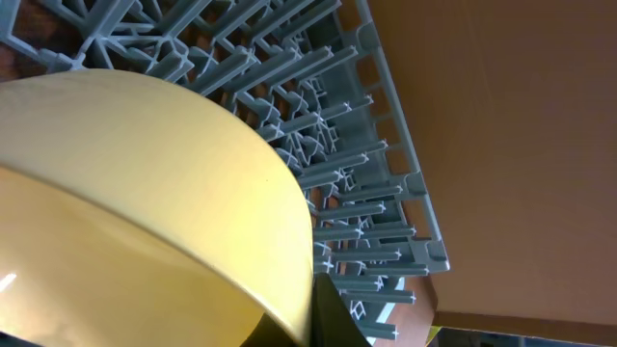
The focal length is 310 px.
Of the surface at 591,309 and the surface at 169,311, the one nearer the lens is the surface at 169,311.
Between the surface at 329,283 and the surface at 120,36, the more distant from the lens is the surface at 120,36.
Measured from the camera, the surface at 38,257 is 12.1 centimeters away.
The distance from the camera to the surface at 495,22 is 36.4 centimeters.
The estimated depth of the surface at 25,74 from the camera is 18.2 centimeters.
